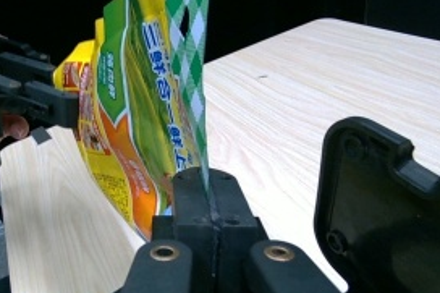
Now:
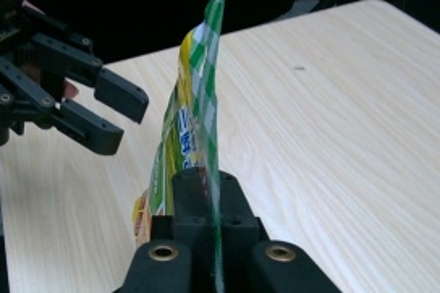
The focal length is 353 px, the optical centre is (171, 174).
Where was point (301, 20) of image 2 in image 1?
[259, 45]
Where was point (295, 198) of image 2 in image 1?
[271, 168]
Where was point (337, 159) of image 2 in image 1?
[306, 132]
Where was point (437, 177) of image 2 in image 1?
[403, 126]
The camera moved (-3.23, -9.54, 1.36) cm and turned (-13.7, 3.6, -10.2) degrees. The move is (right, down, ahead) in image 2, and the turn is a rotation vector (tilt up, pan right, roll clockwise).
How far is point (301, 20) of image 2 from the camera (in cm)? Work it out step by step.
Match in image 1: (259, 45)
Lens distortion: small
With the camera's turn undone = (259, 45) rotated by (13.7, -3.6, 10.2) degrees = (277, -40)
Parallax in y = -40 - 20 = -60 px
Pixels from centre = -40 - 174 = -214 px
Depth = (focal length * move down - pixels from centre * move ahead) / parallax = (353 * (-9.54) - (-214) * 1.36) / (-60) = (-3367.62 - (-291.04)) / (-60) = -3076.58 / (-60) = 51.3 cm
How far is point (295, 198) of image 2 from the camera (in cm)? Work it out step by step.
Match in image 1: (271, 168)
Lens distortion: small
With the camera's turn undone = (271, 168) rotated by (13.7, -3.6, 10.2) degrees = (257, 99)
Parallax in y = 99 - 198 = -99 px
Pixels from centre = 99 - 174 = -75 px
Depth = (focal length * move down - pixels from centre * move ahead) / parallax = (353 * (-9.54) - (-75) * 1.36) / (-99) = (-3367.62 - (-102)) / (-99) = -3265.62 / (-99) = 33.0 cm
